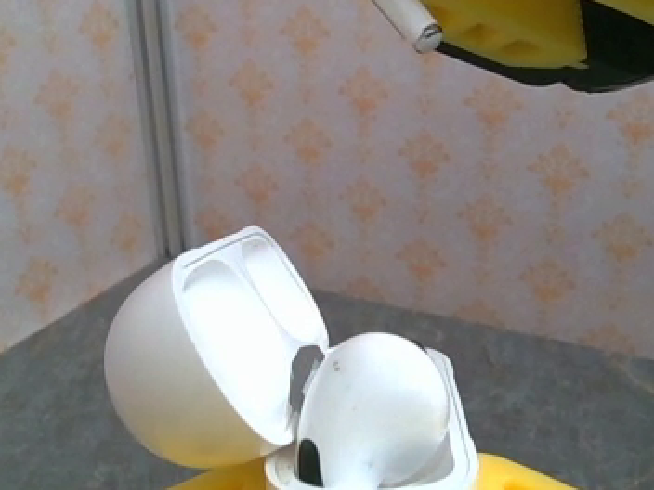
Input: Measured from the camera, is the surface at (19, 388) farther than the surface at (56, 199)? Return a boolean.
Output: false
Input: The surface at (640, 483) and the surface at (60, 266): which one is nearer to the camera?
Output: surface at (640, 483)
Input: Of the surface at (352, 366) and the surface at (552, 284), which is a longer way from the camera?
Output: surface at (552, 284)
